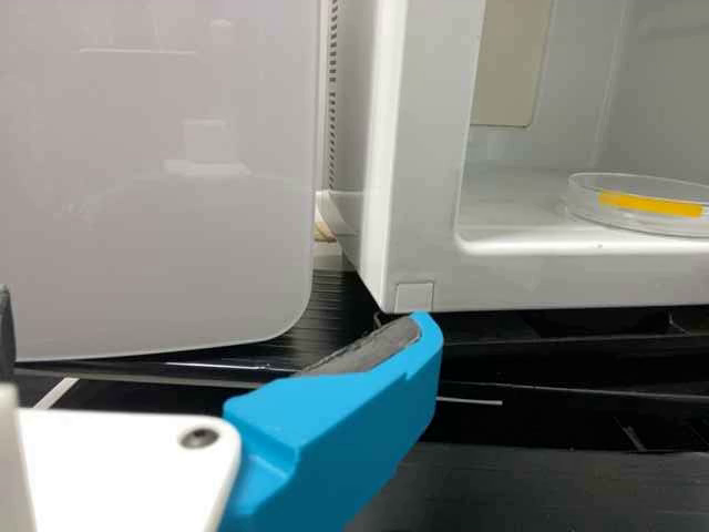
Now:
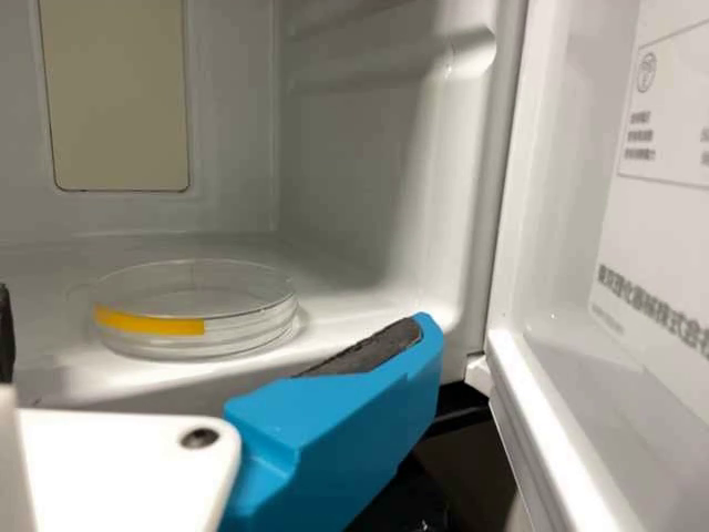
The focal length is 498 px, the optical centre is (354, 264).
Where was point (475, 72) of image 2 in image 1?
out of view
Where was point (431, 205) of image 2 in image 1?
out of view
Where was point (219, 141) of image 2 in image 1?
[561, 81]
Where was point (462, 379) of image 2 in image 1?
out of view
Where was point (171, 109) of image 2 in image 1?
[527, 53]
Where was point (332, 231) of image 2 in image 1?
[684, 163]
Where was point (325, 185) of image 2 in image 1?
[678, 121]
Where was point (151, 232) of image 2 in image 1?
[491, 161]
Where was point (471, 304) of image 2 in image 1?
out of view
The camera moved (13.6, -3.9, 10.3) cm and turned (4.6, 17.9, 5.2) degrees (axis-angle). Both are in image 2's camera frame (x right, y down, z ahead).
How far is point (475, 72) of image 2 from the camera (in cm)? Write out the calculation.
Match in image 1: out of view, so can't triangulate
Estimated depth: about 23.2 cm
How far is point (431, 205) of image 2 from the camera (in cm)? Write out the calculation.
Match in image 1: out of view, so can't triangulate
Estimated depth: about 26.3 cm
